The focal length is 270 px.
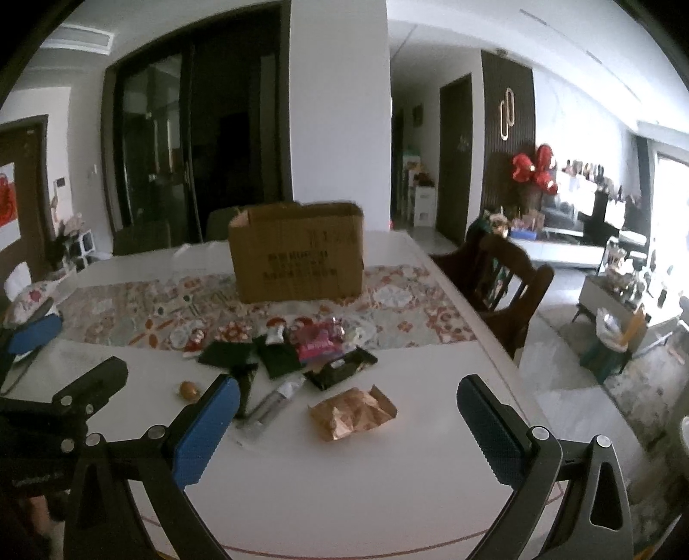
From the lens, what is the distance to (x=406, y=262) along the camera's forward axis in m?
0.64

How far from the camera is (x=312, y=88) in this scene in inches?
46.42

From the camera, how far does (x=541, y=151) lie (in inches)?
75.18

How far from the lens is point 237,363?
12.46 inches

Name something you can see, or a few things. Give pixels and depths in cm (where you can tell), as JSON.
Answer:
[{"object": "crinkled copper packet", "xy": [351, 412], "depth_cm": 23.8}, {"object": "pink bag", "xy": [321, 338], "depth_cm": 35.3}, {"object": "small round brown sweet", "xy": [188, 389], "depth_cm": 27.2}, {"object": "clear stick pack", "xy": [276, 399]}, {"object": "patterned runner", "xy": [181, 302], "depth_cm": 48.7}, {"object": "open cardboard box", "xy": [297, 252], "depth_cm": 43.5}]

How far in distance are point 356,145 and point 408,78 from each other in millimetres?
2826

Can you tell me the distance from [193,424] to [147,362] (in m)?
0.37

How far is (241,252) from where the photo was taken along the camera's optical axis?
42.5cm

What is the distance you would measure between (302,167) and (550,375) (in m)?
1.90

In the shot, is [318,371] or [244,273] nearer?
[318,371]

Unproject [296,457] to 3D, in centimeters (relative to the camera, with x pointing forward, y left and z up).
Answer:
(22.1, 5.1, -15.6)

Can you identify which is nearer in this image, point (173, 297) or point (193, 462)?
point (193, 462)

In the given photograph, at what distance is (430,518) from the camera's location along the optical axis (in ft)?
0.52

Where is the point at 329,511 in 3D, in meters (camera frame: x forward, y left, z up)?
(0.172, 0.016, -0.184)

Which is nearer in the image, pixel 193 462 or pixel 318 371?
pixel 193 462

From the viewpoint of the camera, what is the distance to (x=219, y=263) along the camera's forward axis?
0.67 metres

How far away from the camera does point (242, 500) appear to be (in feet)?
0.57

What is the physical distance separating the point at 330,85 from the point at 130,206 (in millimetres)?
1727
